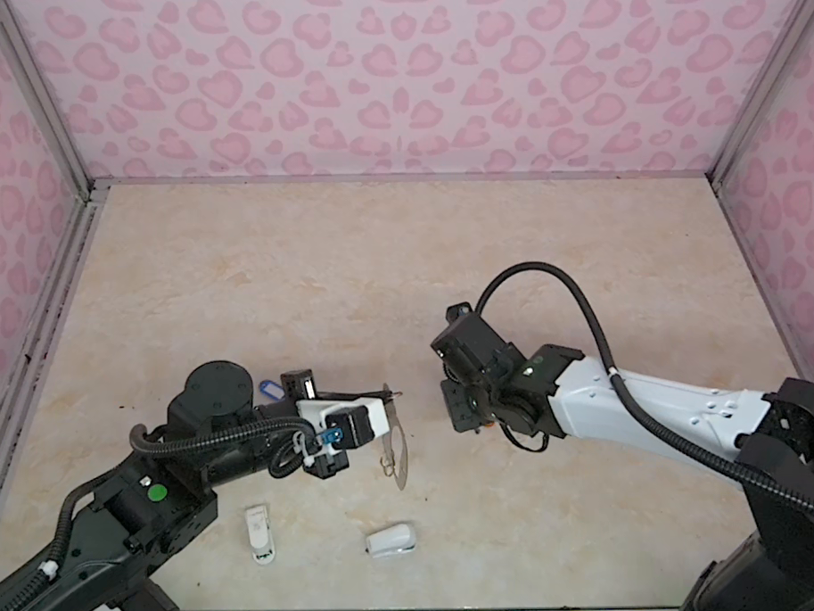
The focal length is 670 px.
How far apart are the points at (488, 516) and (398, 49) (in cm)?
69.3
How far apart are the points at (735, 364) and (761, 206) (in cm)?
32.6
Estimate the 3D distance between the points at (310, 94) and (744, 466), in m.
0.851
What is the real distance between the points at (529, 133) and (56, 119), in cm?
81.8
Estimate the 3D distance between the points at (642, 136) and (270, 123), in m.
0.665
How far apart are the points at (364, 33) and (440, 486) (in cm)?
67.1
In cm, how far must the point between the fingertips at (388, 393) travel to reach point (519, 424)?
13.6
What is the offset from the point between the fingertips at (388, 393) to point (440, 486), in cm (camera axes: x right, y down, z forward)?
7.5, 16.5, 18.2
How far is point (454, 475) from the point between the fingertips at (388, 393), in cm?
26.5
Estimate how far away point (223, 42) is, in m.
1.044
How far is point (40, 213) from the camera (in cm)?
113.8
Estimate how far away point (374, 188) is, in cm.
121.5
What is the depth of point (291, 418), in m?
0.626
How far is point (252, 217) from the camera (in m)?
1.178
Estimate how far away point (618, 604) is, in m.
0.788
